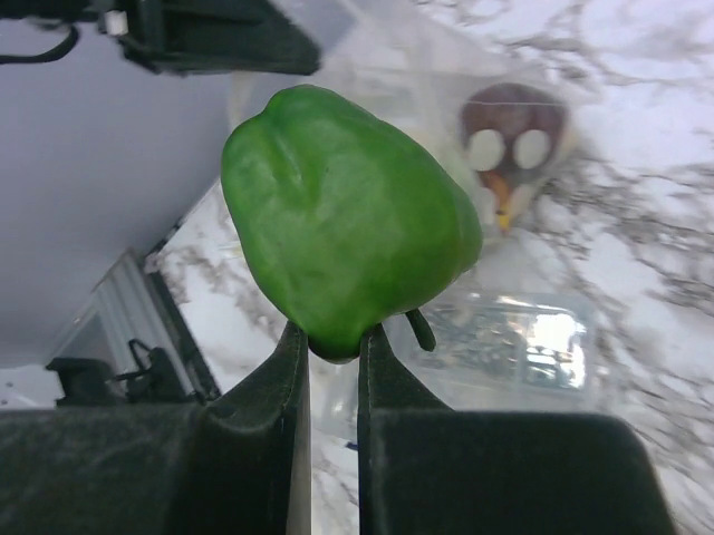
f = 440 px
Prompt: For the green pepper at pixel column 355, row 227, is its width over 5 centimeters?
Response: Yep.

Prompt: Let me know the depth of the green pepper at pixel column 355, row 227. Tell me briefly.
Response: 11.9 centimeters or so.

